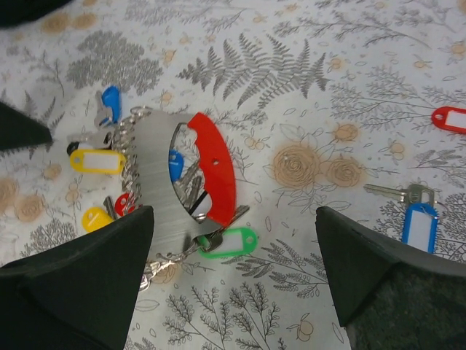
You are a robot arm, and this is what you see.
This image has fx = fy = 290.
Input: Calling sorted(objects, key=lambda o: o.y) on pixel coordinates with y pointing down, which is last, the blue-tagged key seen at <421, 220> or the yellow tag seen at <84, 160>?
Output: The blue-tagged key
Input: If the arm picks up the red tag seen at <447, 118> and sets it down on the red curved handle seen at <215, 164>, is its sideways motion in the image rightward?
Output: No
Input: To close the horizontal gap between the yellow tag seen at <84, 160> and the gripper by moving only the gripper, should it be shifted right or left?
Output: Left
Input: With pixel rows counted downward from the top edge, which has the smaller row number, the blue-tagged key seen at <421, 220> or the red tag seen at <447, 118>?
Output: The red tag
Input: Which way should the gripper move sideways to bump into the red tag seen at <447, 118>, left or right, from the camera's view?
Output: Right
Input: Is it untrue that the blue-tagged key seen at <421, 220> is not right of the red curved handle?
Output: Yes
